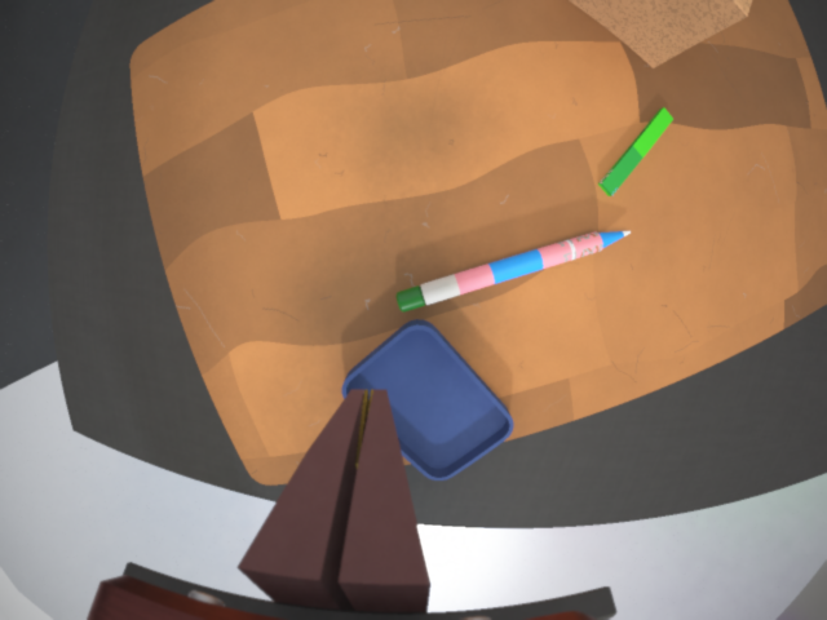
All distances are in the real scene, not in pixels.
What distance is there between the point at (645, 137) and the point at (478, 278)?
4.5 inches

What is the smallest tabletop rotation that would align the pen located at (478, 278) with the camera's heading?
71 degrees

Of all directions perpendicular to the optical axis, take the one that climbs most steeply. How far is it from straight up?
77 degrees

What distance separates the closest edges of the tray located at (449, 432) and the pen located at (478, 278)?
0.2 inches

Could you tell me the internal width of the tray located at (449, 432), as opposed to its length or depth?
2.0 inches

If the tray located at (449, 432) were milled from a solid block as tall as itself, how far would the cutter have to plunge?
0.3 inches

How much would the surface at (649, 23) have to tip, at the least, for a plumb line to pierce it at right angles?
90 degrees

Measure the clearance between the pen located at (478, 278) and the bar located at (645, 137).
0.7 inches

